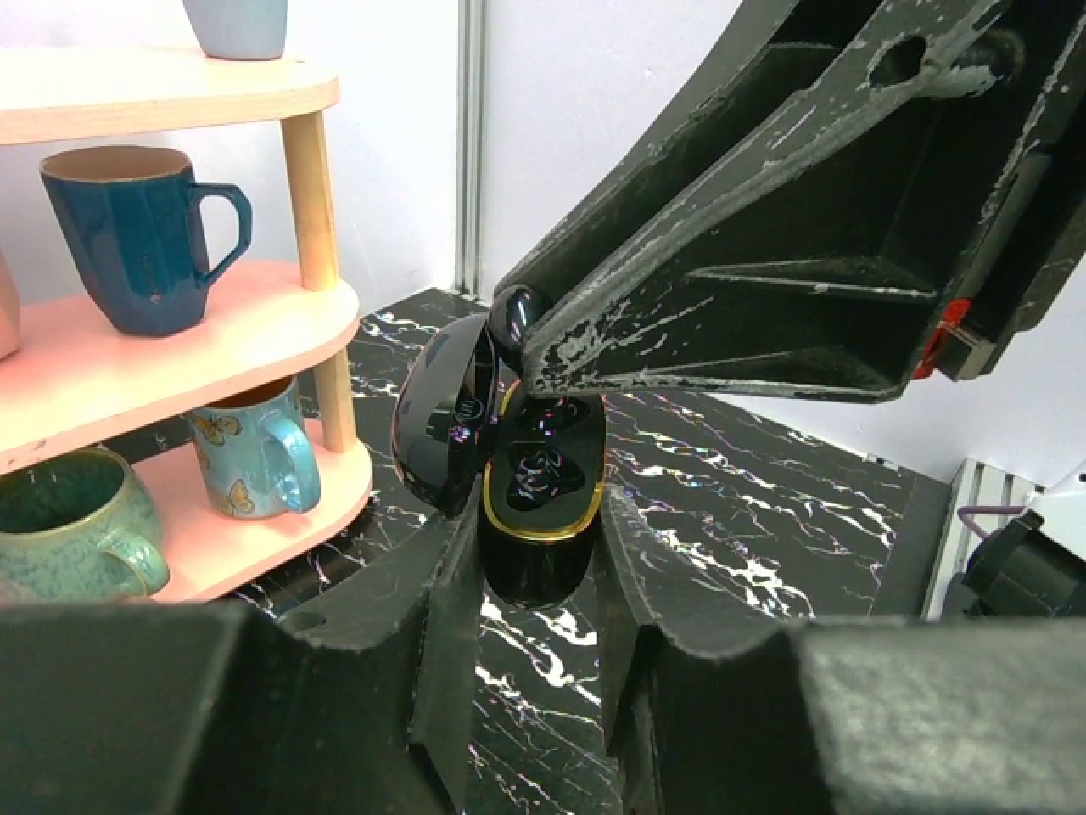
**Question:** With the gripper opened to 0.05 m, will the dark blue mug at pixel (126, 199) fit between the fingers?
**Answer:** No.

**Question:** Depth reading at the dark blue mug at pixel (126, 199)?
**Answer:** 0.394 m.

